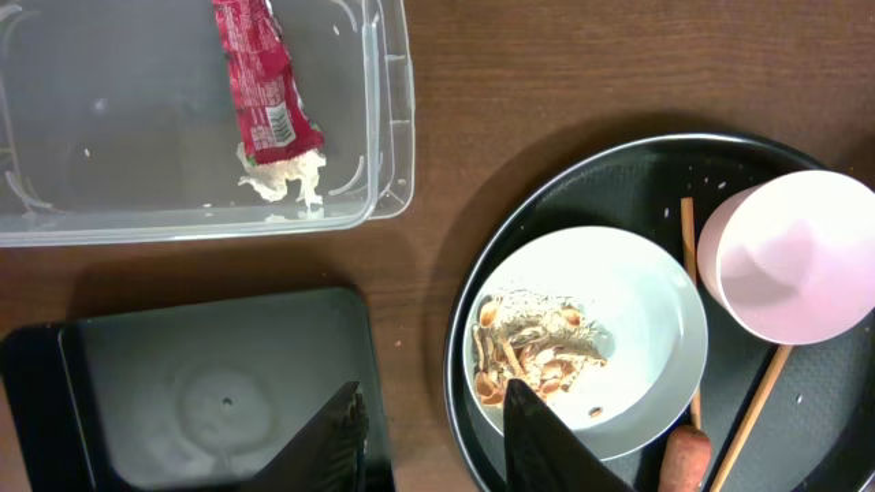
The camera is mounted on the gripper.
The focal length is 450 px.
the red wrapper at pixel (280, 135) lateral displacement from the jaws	0.108 m to the left
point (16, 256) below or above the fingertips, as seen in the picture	above
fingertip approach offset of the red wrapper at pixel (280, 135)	0.235 m
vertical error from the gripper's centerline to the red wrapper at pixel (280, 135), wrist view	0.007 m up
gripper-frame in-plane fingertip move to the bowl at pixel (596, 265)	0.122 m to the right, then 0.091 m down
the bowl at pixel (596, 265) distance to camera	0.342 m
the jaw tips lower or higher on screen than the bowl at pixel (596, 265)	lower
